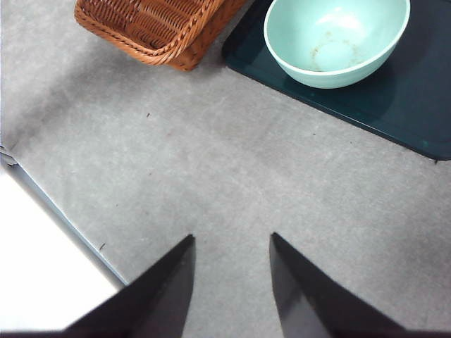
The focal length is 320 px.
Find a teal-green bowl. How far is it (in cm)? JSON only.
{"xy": [328, 44], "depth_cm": 32.7}
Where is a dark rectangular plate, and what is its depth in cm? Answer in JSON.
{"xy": [402, 103], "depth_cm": 28.7}
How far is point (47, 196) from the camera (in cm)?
39.2
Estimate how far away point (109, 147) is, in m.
0.385
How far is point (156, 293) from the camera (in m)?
0.080
